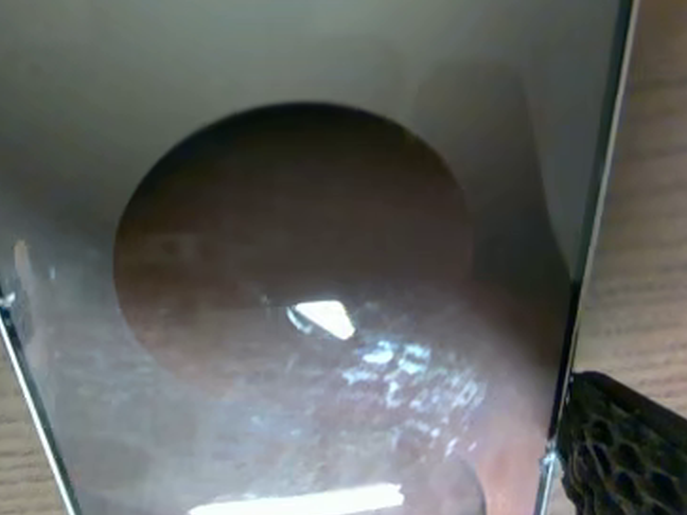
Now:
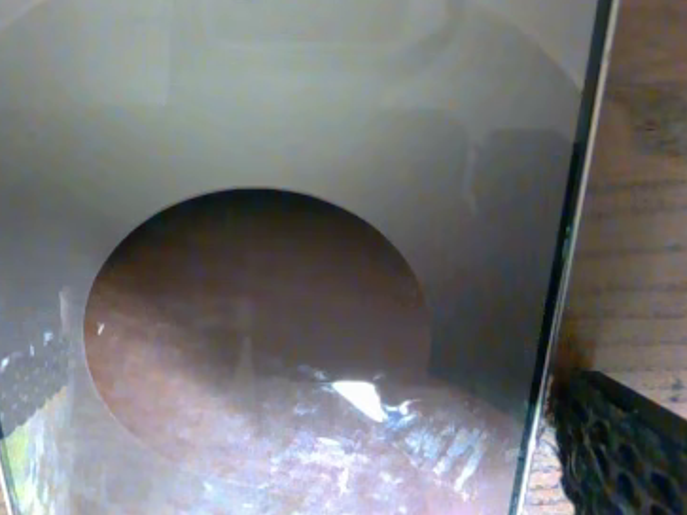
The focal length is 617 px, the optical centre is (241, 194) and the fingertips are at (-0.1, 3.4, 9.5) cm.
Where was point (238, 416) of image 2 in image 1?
[281, 344]
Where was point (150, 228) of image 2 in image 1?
[173, 161]
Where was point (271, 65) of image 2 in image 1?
out of view
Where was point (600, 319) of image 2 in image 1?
[665, 218]
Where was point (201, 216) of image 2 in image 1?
[226, 141]
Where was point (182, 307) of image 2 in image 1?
[214, 240]
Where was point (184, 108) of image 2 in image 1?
[201, 21]
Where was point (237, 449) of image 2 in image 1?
[282, 377]
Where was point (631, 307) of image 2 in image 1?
out of view
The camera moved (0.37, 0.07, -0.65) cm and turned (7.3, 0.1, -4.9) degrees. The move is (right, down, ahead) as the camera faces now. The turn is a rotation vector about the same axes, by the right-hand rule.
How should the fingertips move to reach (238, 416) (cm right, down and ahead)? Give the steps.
Same point in image 1: (281, 344)
Lens distortion: small
Without the rotation = (281, 344) rotated by (-7.3, -0.1, 4.9) degrees = (265, 433)
Parallax in x = 265 - 238 = 27 px
Pixels from centre = 265 - 241 = 24 px
Depth = (focal length * move right - pixels from centre * move ahead) / parallax = (617 * 0.37 - 24 * (-0.65)) / 27 = (228.29 - (-15.6)) / 27 = 243.89 / 27 = 9.0 cm
Right of the camera = (x - centre x) * depth / focal length = (238 - 241) * 9.0 / 617 = 0.0 cm
Down from the camera = (y - centre y) * depth / focal length = (416 - 194) * 9.0 / 617 = 3.2 cm
Offset = (right, down, depth) - fingertips = (0.0, 3.2, 9.0) - (-0.1, 3.4, 9.5) = (0.1, -0.2, -0.5) cm
Between the fingers? yes
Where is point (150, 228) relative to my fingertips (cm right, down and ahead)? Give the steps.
Same point in image 1: (173, 161)
Lens distortion: small
Without the rotation = (173, 161) rotated by (-7.3, -0.1, 4.9) degrees = (172, 234)
Parallax in x = 172 - 150 = 22 px
Pixels from centre = 172 - 241 = -69 px
Depth = (focal length * move right - pixels from centre * move ahead) / parallax = (617 * 0.37 - (-69) * (-0.65)) / 22 = (228.29 - 44.85) / 22 = 183.44 / 22 = 8.3 cm
Right of the camera = (x - centre x) * depth / focal length = (150 - 241) * 8.3 / 617 = -1.2 cm
Down from the camera = (y - centre y) * depth / focal length = (228 - 194) * 8.3 / 617 = 0.5 cm
Offset = (right, down, depth) - fingertips = (-1.2, 0.5, 8.3) - (-0.1, 3.4, 9.5) = (-1.1, -2.9, -1.2) cm
Between the fingers? no
